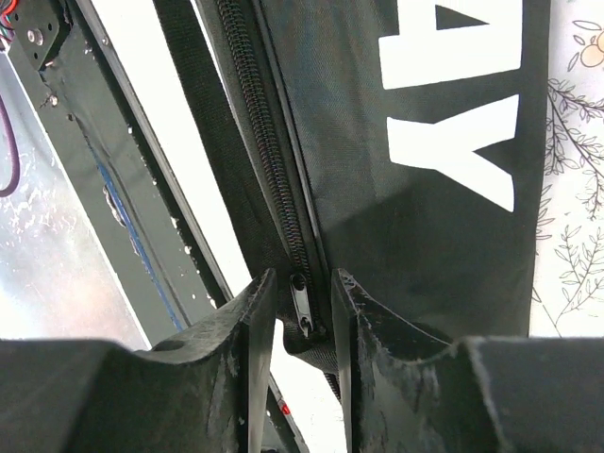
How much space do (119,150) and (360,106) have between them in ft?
0.794

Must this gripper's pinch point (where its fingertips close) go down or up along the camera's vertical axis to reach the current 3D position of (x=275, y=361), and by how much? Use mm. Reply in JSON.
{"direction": "down", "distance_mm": 86}

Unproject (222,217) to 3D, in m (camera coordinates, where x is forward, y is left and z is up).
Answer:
(0.286, 0.064, 0.010)

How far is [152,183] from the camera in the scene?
1.042ft

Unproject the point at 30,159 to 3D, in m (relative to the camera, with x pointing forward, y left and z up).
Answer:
(0.415, 0.312, 0.081)

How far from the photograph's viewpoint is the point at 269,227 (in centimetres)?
19.1

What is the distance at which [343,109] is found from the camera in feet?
0.628

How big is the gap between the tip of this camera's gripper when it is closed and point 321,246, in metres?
0.054

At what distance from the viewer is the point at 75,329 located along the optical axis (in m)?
0.471

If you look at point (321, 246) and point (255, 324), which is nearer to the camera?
point (255, 324)

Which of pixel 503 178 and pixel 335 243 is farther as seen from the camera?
pixel 335 243

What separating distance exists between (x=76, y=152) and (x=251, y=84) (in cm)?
27.3

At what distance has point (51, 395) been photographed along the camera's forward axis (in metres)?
0.031

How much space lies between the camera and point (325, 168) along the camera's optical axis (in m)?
0.199

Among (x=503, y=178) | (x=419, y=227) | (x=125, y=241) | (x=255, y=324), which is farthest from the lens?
(x=125, y=241)

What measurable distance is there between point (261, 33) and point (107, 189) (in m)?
0.246

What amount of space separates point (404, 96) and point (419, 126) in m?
0.016

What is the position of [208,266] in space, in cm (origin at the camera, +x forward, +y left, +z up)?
(31.5, 8.3, -3.1)

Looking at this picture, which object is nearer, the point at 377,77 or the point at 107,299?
the point at 377,77

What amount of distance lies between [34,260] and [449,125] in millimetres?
533

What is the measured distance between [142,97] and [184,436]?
30.2cm

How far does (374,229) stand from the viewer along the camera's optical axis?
20.4 cm

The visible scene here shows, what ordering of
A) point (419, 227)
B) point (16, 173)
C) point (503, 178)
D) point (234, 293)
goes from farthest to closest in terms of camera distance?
point (16, 173)
point (234, 293)
point (419, 227)
point (503, 178)

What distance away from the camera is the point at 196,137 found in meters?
0.277

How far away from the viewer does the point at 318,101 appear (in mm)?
192

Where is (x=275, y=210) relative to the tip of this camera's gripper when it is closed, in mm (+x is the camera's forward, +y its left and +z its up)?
(40, 14, 29)

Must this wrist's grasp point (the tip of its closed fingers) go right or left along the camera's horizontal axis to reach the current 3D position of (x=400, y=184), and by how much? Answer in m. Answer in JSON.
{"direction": "right", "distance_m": 0.051}
